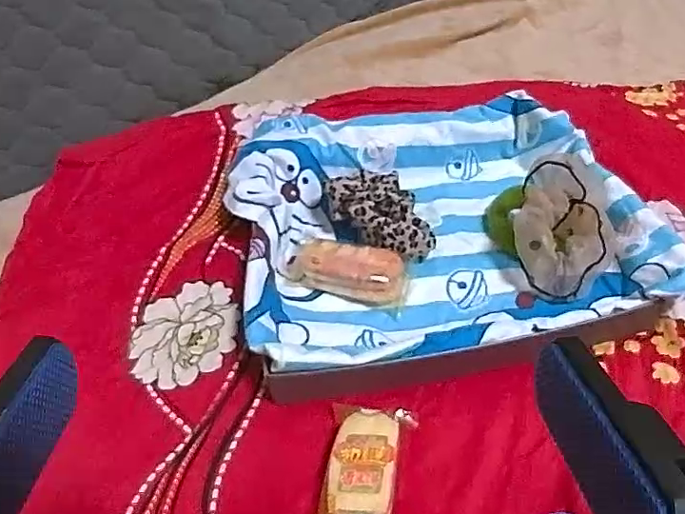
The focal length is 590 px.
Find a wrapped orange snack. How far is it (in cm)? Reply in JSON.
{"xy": [355, 272], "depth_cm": 43.8}
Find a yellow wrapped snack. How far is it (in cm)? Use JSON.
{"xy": [364, 477], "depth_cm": 31.3}
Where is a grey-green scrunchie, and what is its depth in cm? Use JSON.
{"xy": [559, 229], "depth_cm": 44.0}
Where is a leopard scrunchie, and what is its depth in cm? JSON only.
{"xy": [379, 212], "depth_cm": 48.5}
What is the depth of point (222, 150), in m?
0.59
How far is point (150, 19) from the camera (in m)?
0.71
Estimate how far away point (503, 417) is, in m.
0.36
